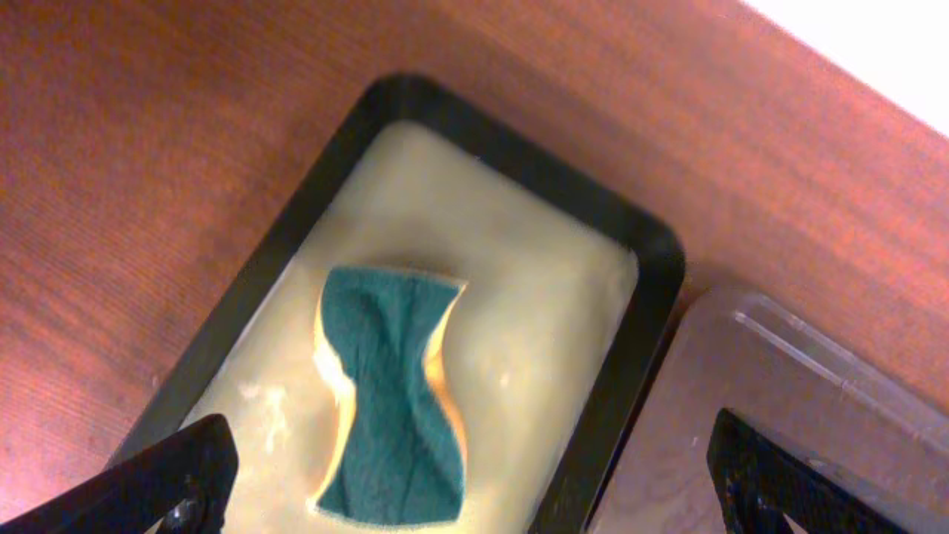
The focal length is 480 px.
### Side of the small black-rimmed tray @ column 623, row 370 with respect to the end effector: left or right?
Right.

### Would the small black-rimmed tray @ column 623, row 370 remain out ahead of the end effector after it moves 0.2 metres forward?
No.

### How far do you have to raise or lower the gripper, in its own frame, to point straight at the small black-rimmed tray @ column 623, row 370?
0.087 metres down.

